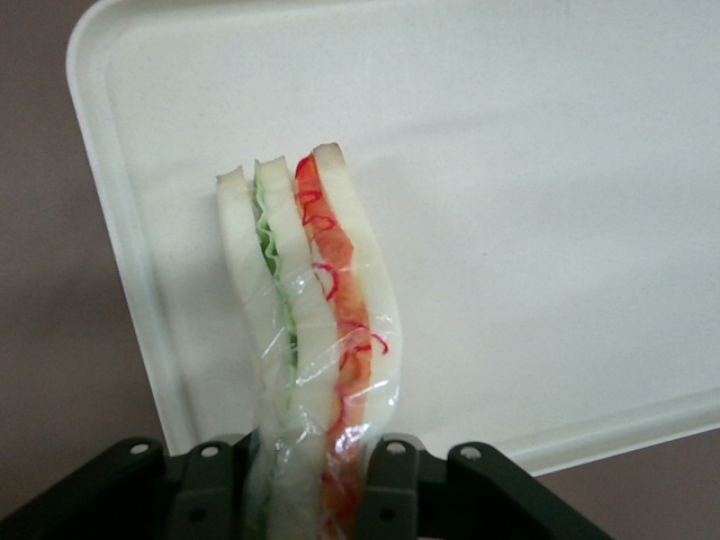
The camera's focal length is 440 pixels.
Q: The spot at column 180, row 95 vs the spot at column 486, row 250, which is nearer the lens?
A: spot at column 180, row 95
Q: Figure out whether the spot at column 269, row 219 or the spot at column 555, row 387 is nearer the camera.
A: spot at column 269, row 219
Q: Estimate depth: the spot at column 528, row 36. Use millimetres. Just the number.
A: 217
